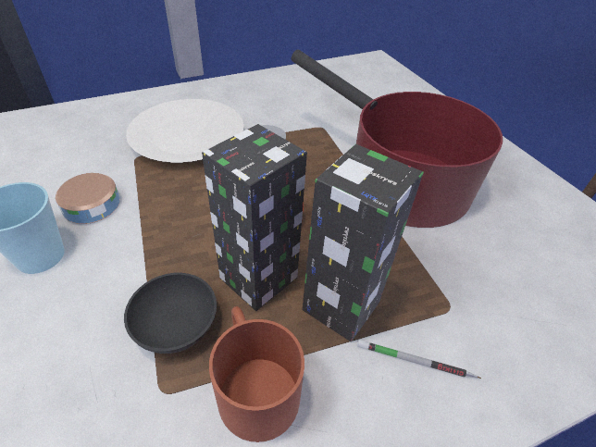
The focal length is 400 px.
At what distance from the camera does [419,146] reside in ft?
2.389

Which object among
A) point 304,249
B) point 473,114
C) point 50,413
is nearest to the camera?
point 50,413

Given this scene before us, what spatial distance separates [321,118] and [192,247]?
40.5cm

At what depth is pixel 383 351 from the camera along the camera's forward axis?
1.507 feet

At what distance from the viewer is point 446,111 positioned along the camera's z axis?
67.0cm

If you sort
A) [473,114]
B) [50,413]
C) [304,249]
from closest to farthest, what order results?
[50,413]
[304,249]
[473,114]

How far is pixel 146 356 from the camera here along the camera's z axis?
0.445m

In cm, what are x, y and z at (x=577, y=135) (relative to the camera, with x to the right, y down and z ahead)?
(133.2, -41.9, 199.2)

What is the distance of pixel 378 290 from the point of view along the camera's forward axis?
463 mm

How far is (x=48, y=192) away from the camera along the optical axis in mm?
627

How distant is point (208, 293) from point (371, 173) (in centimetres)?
24.4

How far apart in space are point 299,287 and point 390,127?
1.128 ft

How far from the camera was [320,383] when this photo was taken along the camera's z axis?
436 mm

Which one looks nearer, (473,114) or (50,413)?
(50,413)

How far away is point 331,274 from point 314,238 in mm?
45

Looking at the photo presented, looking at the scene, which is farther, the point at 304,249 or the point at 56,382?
the point at 304,249

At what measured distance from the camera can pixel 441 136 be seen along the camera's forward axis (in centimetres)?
69.8

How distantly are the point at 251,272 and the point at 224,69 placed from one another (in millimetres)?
2167

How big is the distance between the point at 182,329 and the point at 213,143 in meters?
0.377

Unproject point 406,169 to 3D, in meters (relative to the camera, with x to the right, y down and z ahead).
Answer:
(0.097, -0.048, 0.364)

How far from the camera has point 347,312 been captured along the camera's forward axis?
0.439 metres

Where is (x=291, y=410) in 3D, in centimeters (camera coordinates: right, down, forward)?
(-0.6, 17.1, 36.9)
